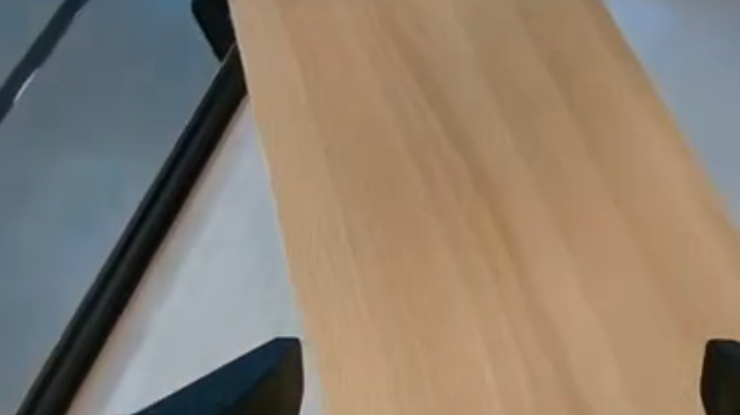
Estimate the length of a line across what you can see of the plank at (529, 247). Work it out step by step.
Actual size ≈ 19.2 cm
Endpoints: (299, 300), (718, 205)
Size in the image = √((718 − 299)² + (300 − 205)²) = 430 px
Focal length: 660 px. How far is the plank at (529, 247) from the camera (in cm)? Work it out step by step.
Depth = focal length × actual size ÷ size in the image = 660 × 19.2 ÷ 430 = 29.5 cm
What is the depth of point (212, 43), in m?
0.580
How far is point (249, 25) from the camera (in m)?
0.372
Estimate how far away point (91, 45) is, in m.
1.814
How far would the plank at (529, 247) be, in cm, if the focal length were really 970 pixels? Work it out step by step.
Depth = focal length × actual size ÷ size in the image = 970 × 19.2 ÷ 430 = 43.3 cm
